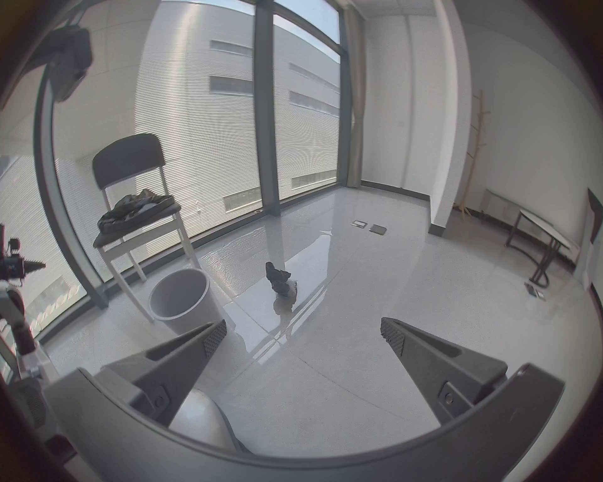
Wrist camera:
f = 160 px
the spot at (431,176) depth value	185 cm.
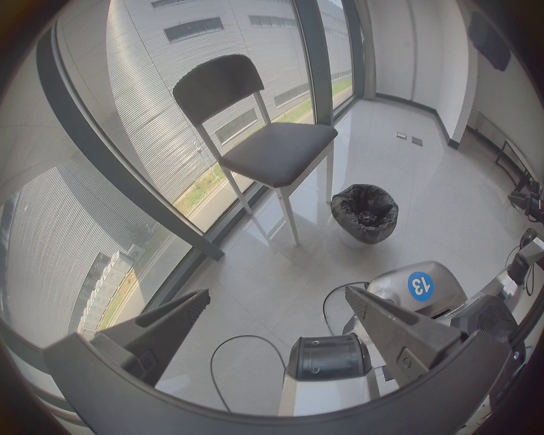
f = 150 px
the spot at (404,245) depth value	58 cm.
